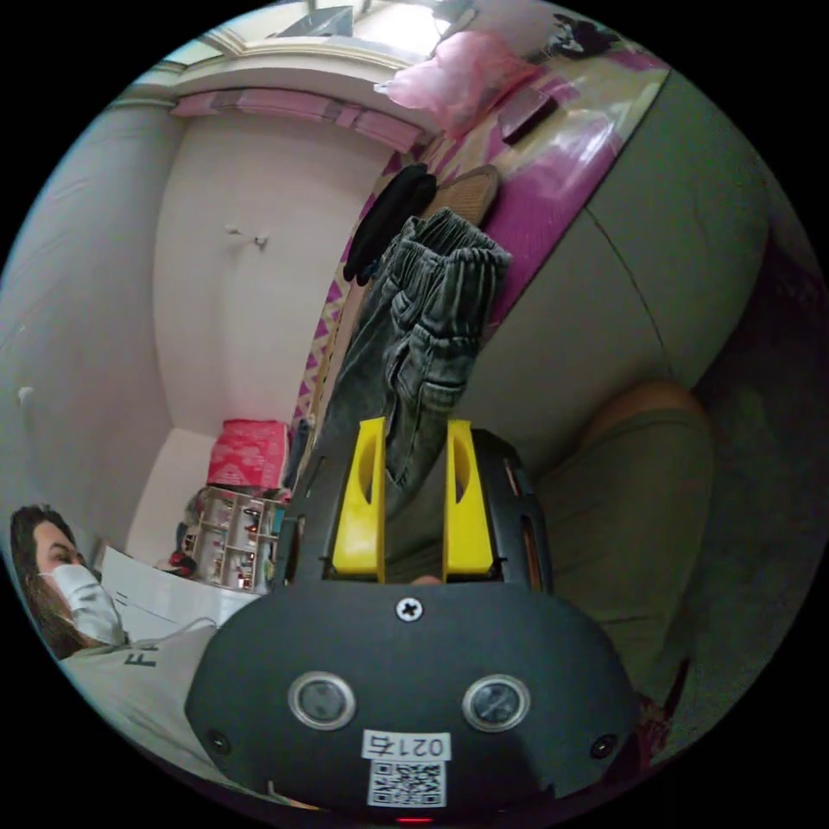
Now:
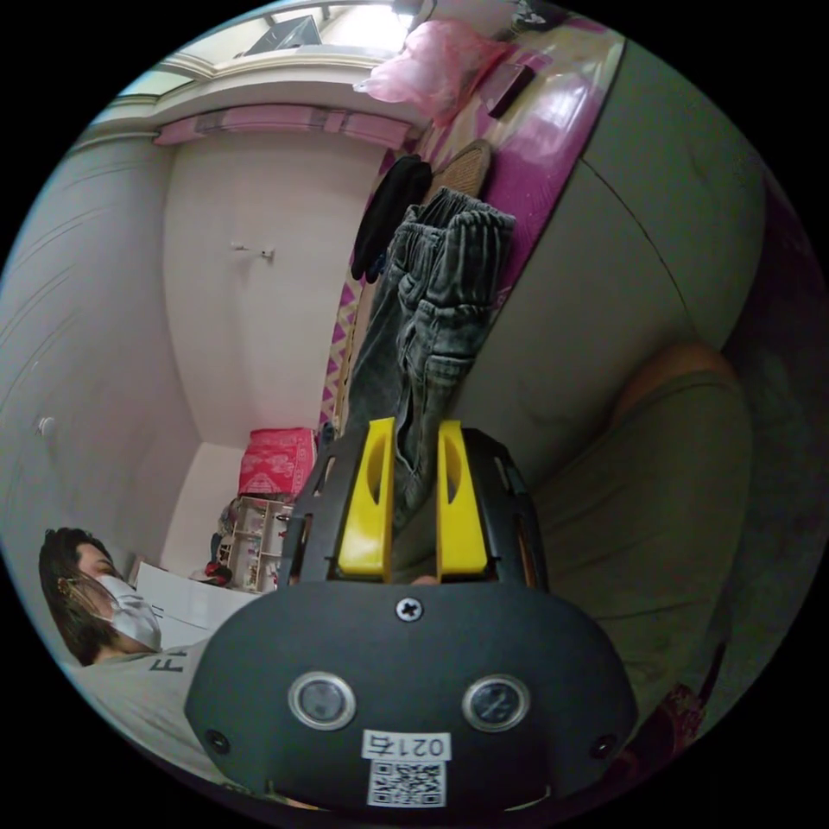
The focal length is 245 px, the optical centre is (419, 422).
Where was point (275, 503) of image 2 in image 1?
[243, 496]
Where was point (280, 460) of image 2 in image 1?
[251, 453]
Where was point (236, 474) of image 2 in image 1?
[205, 463]
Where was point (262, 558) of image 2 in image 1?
[227, 551]
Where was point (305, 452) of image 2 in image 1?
[277, 446]
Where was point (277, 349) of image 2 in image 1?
[259, 339]
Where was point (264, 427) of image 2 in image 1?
[238, 418]
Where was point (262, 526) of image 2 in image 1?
[228, 518]
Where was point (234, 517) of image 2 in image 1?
[201, 507]
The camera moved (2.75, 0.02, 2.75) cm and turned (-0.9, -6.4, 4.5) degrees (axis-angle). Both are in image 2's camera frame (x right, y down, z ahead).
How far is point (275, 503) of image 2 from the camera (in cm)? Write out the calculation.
Match in image 1: (243, 496)
Lens distortion: too large to triangulate
Estimated depth ~ 301.4 cm
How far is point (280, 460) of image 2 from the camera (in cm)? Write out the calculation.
Match in image 1: (251, 453)
Lens distortion: too large to triangulate
Estimated depth ~ 310.7 cm
